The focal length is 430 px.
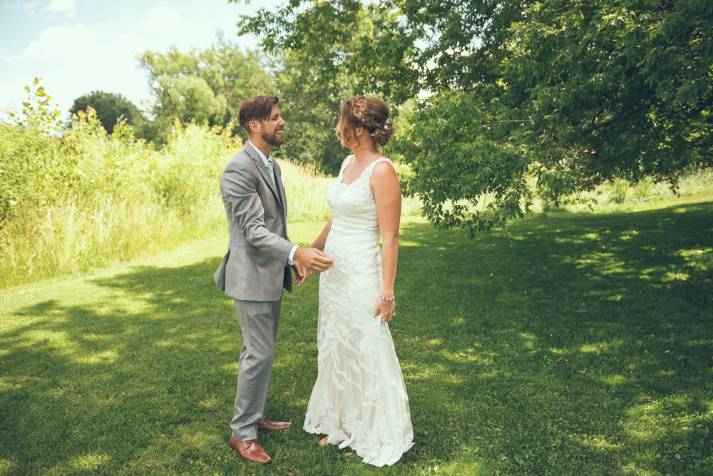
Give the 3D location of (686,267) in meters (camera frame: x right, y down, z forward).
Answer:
(5.47, 0.50, 7.12)

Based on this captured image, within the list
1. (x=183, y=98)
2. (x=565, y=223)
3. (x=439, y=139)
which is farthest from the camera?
(x=183, y=98)

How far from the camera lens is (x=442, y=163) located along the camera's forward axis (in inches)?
226

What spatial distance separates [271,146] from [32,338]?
459 centimetres

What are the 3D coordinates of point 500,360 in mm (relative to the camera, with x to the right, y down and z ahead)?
(1576, 1337, 4707)

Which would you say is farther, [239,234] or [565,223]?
[565,223]

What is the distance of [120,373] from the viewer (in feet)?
14.8

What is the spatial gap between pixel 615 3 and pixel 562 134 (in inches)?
61.0

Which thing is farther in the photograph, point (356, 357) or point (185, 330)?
point (185, 330)

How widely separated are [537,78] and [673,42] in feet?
4.90

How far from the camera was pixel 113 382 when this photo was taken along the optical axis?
4328 millimetres

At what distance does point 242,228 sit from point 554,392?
3178 mm

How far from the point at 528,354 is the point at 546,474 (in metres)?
2.05

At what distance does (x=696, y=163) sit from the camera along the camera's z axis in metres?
11.0

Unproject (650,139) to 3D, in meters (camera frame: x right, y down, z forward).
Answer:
(5.54, -1.85, 8.09)

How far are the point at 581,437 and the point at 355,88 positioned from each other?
8302 mm

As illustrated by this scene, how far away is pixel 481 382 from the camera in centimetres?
423

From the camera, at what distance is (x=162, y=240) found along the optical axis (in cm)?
1057

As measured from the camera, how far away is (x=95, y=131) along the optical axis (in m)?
10.9

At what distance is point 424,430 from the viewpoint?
3439mm

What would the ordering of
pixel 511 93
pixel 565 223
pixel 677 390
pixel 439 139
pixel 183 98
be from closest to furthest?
pixel 677 390 → pixel 439 139 → pixel 511 93 → pixel 565 223 → pixel 183 98

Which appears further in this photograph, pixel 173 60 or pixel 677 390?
pixel 173 60

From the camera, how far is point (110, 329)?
18.9 ft
